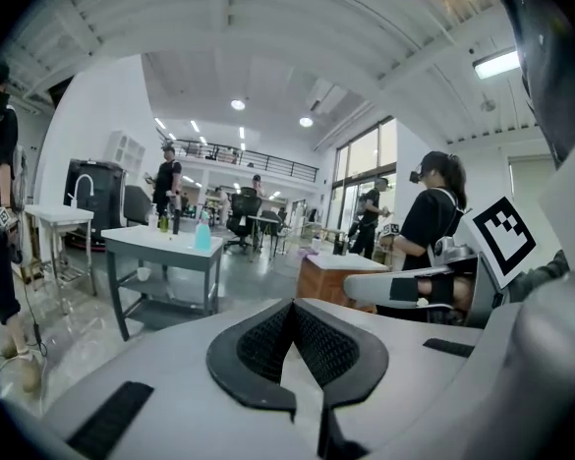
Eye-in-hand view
<question>Distance between the spot at pixel 327,295 and the bottle near 201,234 please
(Unit: cm)</question>
<answer>The spot at pixel 327,295 and the bottle near 201,234 sit about 82.2cm from each other.</answer>
<question>what is distance of the table near 157,243 to the camera
(Unit: cm)</question>
<answer>The camera sees the table near 157,243 at a depth of 62.1cm.</answer>
<question>Is the spot at pixel 365,160 at a shallower depth than the spot at pixel 217,291? (Y/N)</question>
<answer>N</answer>
<question>What depth would a depth sensor at the camera report for the bottle near 201,234 (cm)?</question>
<answer>From where the picture was taken, the bottle near 201,234 is about 70.0cm away.</answer>
<question>Does the spot at pixel 271,115 appear closer to the camera than the spot at pixel 327,295 in this picture? (Y/N)</question>
<answer>N</answer>
<question>What's the depth of the spot at pixel 310,256 in this frame (cm)?</question>
<answer>Measured from the camera, the spot at pixel 310,256 is 109.0cm away.</answer>
